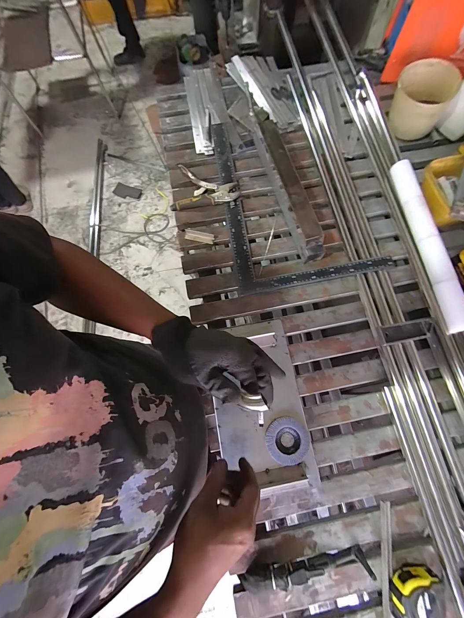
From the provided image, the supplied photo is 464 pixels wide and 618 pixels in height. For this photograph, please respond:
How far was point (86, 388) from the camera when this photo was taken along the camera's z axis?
26.7 centimetres

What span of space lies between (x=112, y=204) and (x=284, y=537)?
2.067 meters

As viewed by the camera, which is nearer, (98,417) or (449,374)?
(98,417)

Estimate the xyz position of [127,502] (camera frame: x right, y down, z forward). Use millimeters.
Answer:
(-110, 207, 253)

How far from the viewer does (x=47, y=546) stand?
200mm

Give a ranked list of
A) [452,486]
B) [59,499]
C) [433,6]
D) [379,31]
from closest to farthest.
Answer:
[59,499] → [452,486] → [433,6] → [379,31]

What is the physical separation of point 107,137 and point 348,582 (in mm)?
2748

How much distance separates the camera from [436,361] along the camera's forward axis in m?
0.575

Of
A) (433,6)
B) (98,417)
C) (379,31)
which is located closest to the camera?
(98,417)

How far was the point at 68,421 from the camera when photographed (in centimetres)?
24.8

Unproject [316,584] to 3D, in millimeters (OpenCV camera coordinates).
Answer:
(168, 542, 437)

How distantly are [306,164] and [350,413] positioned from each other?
2.388 ft

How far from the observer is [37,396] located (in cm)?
21.3

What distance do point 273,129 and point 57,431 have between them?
833mm

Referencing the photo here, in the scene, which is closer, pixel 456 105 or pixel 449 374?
pixel 449 374

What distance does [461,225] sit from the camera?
0.679m

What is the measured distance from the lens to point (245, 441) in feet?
1.747

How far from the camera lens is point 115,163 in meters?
2.010

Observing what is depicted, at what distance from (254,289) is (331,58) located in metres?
0.875

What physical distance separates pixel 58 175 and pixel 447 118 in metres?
2.302

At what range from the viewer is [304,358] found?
599 mm

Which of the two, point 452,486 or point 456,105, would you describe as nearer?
point 452,486

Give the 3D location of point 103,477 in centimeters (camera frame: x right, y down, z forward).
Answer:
(-12.3, 16.5, 23.4)
